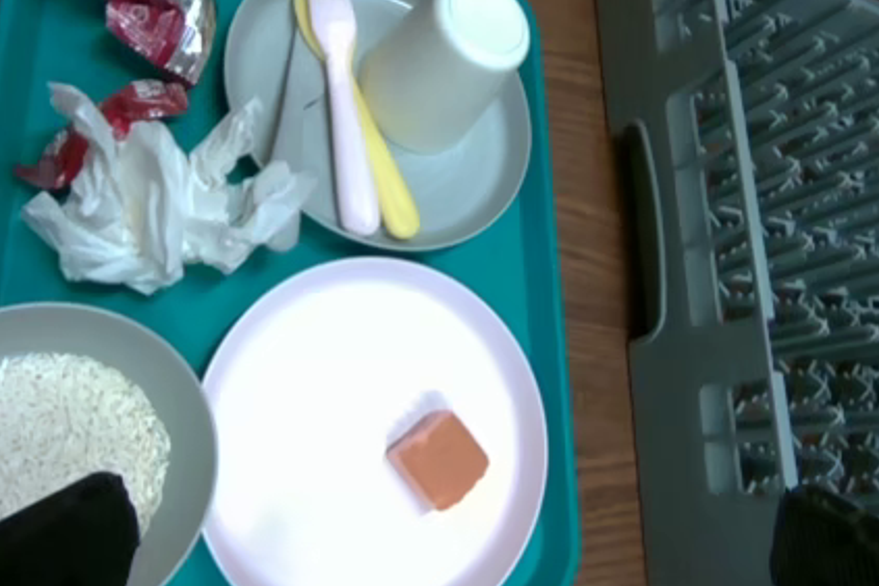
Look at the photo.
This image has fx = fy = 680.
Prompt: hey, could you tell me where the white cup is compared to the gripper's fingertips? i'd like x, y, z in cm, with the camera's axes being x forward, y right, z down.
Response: (24.9, -0.8, -13.6)

